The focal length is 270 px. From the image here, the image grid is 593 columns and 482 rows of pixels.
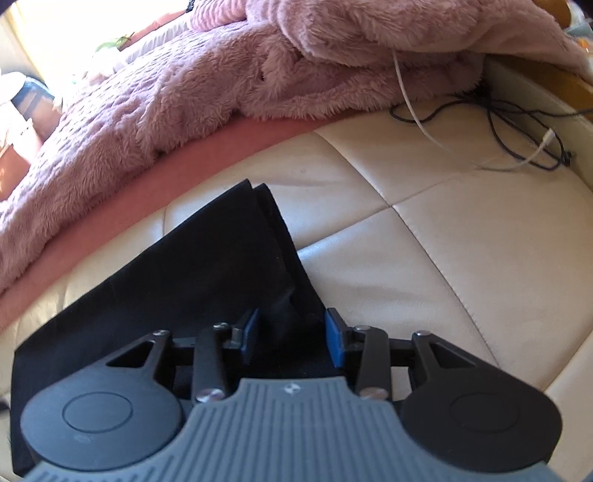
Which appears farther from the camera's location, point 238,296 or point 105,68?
point 105,68

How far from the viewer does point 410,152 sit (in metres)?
0.225

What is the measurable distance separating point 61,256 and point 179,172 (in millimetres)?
245

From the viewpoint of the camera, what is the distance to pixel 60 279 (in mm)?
308

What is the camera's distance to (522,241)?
0.148 metres

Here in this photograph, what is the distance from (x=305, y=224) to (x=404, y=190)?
0.084 m

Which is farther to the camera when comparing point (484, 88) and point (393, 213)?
point (484, 88)

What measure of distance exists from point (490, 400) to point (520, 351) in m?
0.115

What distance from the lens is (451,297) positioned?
0.490 feet

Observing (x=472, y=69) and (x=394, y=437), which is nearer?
(x=394, y=437)

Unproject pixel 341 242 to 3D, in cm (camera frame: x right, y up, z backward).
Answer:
(3.5, 0.4, -19.6)

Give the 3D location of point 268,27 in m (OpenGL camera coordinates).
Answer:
(-0.029, 0.268, -0.256)

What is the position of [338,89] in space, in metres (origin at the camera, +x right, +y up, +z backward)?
(0.052, 0.178, -0.270)

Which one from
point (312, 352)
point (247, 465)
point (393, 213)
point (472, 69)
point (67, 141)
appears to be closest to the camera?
point (247, 465)

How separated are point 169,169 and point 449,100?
36.7 cm

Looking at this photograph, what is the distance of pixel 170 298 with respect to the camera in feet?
0.551

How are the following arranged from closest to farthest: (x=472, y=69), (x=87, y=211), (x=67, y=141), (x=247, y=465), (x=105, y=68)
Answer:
(x=247, y=465)
(x=472, y=69)
(x=87, y=211)
(x=67, y=141)
(x=105, y=68)

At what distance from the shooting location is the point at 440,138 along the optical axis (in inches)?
8.88

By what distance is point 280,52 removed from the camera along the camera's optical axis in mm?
255

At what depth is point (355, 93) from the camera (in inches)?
10.39

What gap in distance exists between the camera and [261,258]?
0.160 meters

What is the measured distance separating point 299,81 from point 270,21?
0.313 ft

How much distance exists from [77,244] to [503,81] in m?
0.633
